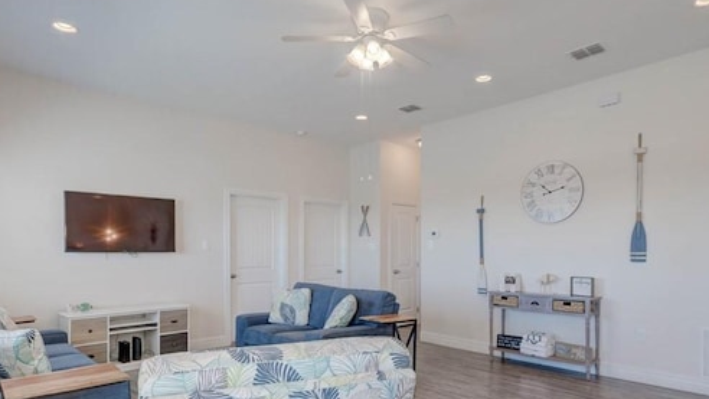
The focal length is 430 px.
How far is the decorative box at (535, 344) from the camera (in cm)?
463.7
